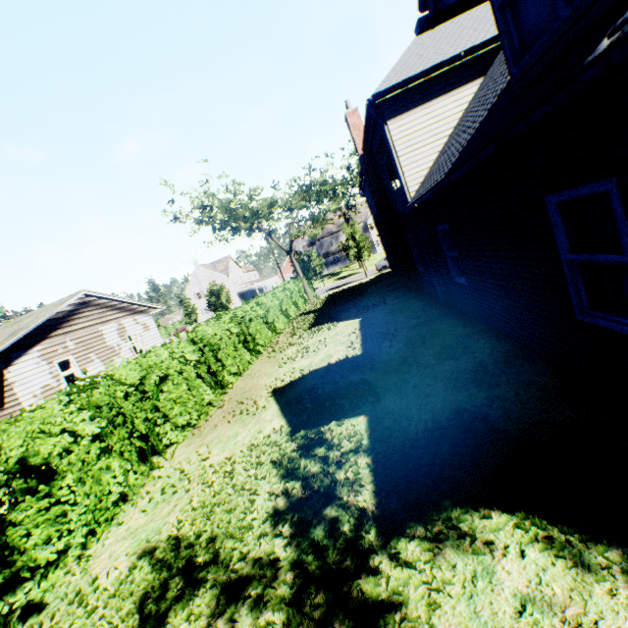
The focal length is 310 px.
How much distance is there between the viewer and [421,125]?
32.3ft

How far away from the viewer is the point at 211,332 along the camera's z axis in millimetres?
11461

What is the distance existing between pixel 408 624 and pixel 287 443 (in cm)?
379

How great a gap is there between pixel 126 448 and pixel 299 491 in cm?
441

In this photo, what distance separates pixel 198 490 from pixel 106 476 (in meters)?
1.84

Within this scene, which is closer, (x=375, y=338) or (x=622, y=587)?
(x=622, y=587)

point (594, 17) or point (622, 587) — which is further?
point (594, 17)

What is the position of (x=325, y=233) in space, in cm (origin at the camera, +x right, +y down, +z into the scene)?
(235, -1687, 6544)

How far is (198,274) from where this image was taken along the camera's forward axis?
215 ft

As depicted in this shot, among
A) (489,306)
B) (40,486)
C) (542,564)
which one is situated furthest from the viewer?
(489,306)

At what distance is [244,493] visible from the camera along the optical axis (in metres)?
4.98

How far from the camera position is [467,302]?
329 inches

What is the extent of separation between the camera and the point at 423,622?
2.37 meters

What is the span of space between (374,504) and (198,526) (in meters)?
2.65

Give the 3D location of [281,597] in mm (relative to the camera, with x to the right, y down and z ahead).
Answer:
(-319, 2747, 3047)

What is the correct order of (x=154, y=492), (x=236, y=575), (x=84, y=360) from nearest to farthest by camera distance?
(x=236, y=575) → (x=154, y=492) → (x=84, y=360)

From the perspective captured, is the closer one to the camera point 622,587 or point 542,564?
point 622,587

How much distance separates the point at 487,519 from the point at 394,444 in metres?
1.80

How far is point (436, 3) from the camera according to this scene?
13.4ft

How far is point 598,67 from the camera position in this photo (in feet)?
6.81

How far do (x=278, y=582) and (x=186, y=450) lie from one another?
16.2ft

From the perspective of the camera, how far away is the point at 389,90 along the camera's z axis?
30.8 feet

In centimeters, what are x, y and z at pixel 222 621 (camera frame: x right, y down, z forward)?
(-90, 303, 309)
